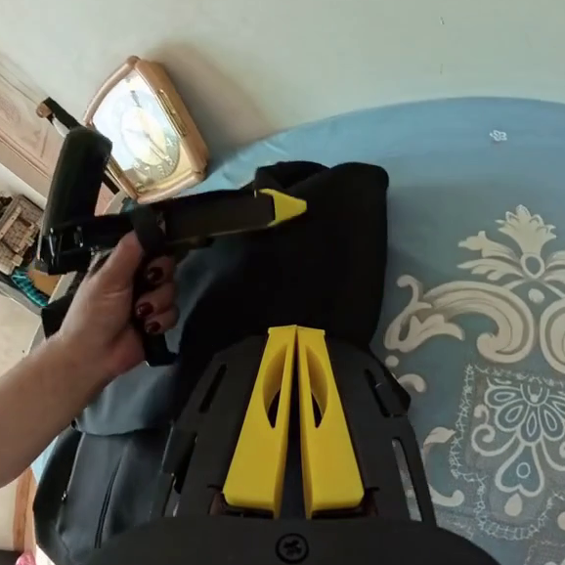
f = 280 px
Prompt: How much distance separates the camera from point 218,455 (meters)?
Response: Around 0.061m.

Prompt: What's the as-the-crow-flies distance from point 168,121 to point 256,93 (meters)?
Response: Around 0.224m.

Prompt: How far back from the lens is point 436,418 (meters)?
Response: Around 0.173m.

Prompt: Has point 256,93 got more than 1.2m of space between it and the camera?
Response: Nope.

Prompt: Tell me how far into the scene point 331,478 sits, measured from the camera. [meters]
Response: Around 0.055m.

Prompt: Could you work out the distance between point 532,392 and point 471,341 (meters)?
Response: Around 0.067m.

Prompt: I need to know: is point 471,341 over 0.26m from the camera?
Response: Nope.

